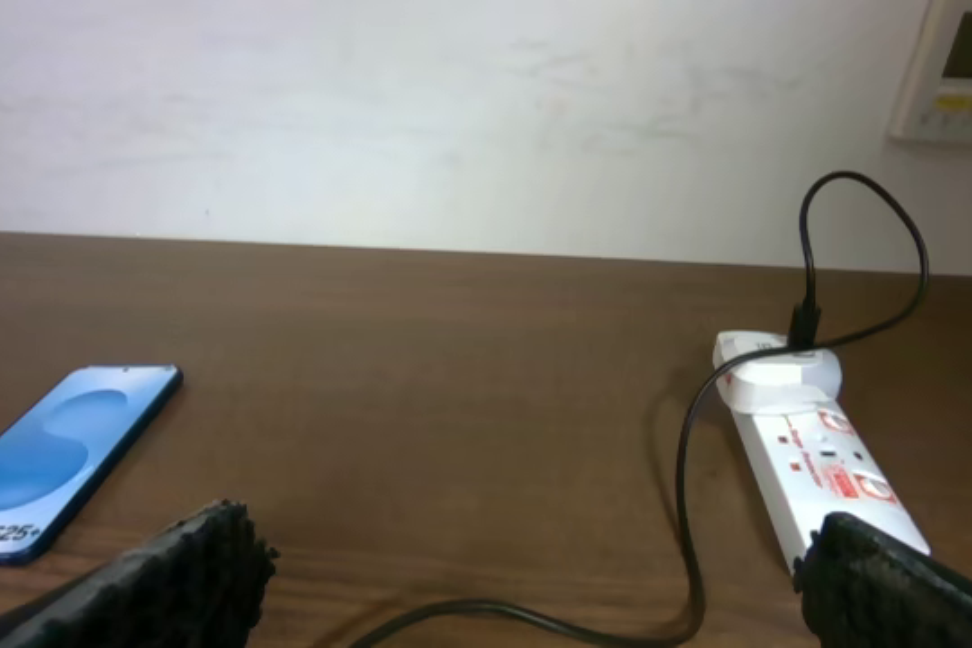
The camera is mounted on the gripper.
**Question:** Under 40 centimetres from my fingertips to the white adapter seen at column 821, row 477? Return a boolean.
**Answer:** True

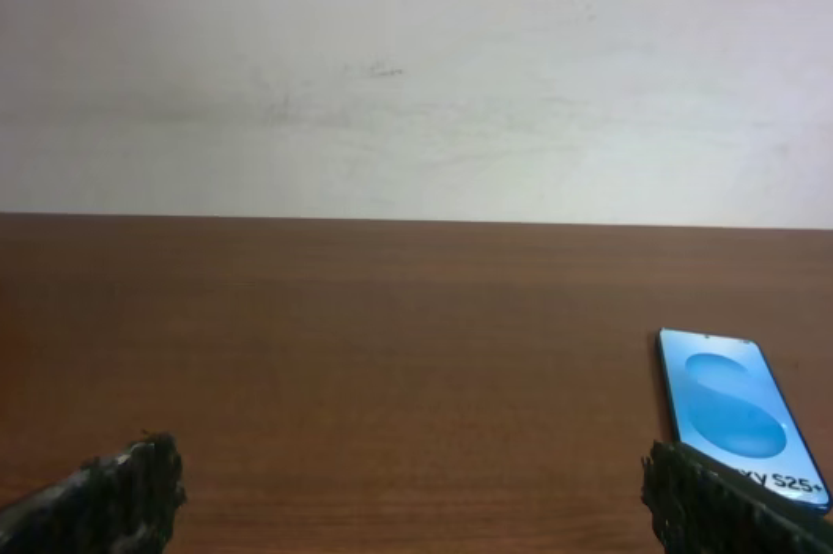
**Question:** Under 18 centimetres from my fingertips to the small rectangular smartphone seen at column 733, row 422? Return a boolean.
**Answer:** False

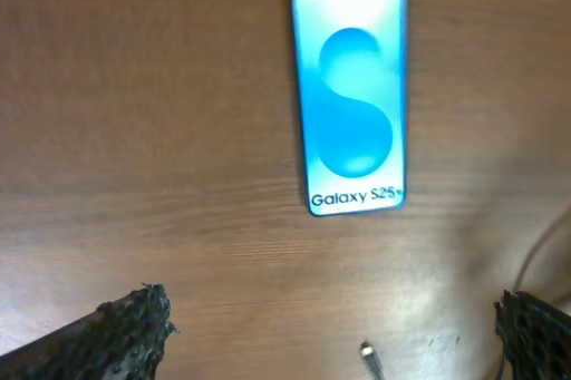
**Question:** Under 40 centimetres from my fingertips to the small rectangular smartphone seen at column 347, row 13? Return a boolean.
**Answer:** True

